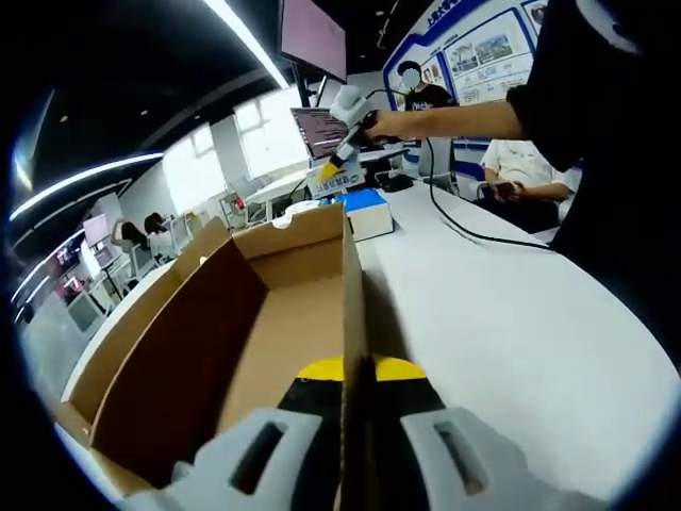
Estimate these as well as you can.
Check: the spot at column 277, row 240 nearer than 0.52 metres to camera? (Y/N)
Y
Say the depth of the spot at column 276, row 133. [m] Leave out the unit.
3.239
Find the depth of the spot at column 476, row 233. [m] Leave out the unit.
0.303
Does the gap between the lens and the spot at column 223, row 149 exceed 5 metres? (Y/N)
N
In this picture, how far from the camera is the spot at column 206, row 109? [m] Leave out the unit.
2.768
Give me the range from the camera to the spot at column 271, row 323. [m] Leave out the unit.
0.238
